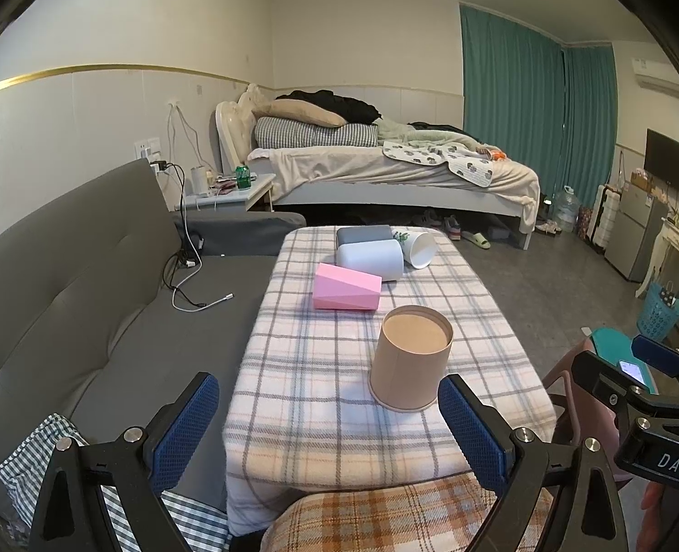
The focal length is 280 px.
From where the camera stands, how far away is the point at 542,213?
2657mm

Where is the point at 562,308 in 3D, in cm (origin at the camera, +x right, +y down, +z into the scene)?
(127.2, 15.2, 121.5)

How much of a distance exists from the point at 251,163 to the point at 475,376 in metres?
1.707

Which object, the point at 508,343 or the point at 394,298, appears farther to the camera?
the point at 394,298

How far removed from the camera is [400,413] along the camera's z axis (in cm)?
27.5

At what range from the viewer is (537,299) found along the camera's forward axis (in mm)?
1286

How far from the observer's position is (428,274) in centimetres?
52.0

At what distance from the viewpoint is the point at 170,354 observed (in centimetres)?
59.9

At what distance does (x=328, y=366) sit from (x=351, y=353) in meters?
0.037

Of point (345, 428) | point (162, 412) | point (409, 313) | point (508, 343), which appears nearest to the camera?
point (162, 412)

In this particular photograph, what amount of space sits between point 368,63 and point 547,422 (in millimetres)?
3330

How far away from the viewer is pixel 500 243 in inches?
73.65

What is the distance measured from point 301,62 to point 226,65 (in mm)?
1334

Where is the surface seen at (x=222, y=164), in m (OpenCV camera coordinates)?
(-0.748, -0.739, 1.622)

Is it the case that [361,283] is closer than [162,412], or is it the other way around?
[162,412]

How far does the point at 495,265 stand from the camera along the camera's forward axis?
5.226ft

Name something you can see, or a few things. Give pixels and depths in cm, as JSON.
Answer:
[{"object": "counter", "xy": [329, 396], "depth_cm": 29.6}]

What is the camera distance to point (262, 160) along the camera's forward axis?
160.3 cm
